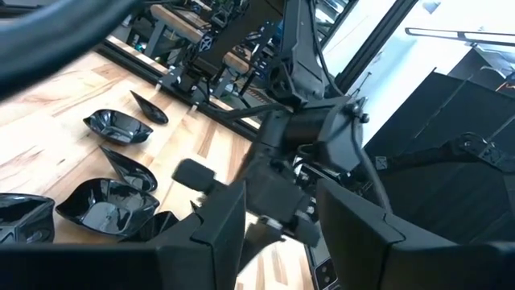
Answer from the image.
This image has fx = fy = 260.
Input: If the gripper moves 7 centimetres in the direction it points, is it still short of the plate seen at (109, 208), or not? (Y/N)
Output: Y
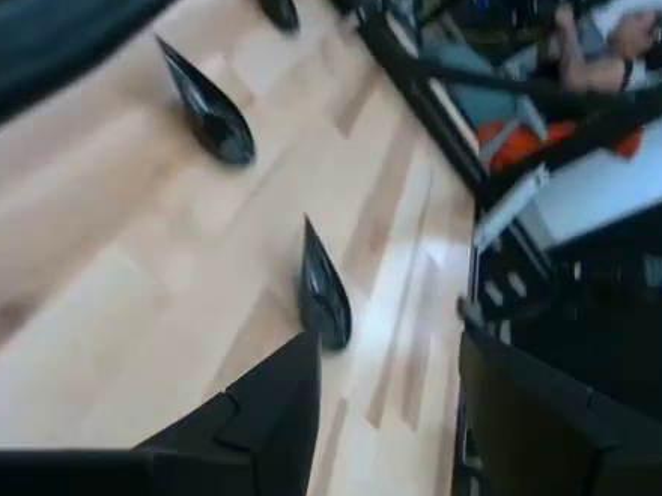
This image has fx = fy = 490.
Input: If the gripper moves 10 centimetres in the direction it points, is it still short of the glossy black teardrop-shaped mini plate seen at (214, 116), or not? (Y/N)
Output: Y
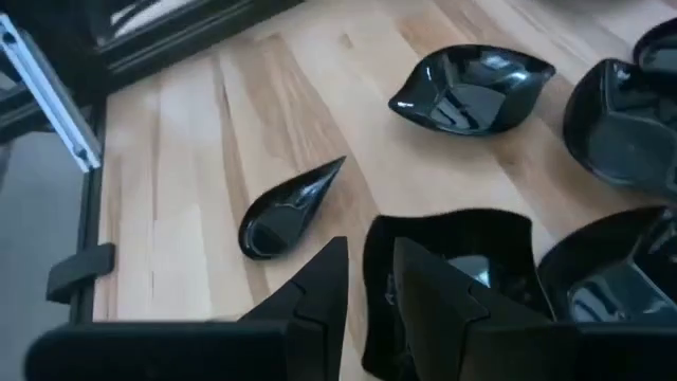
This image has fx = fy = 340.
Input: If the gripper moves 20 centimetres in the direction it points, is it still short of the black plate seen at (469, 94), or not? (Y/N)
Output: N
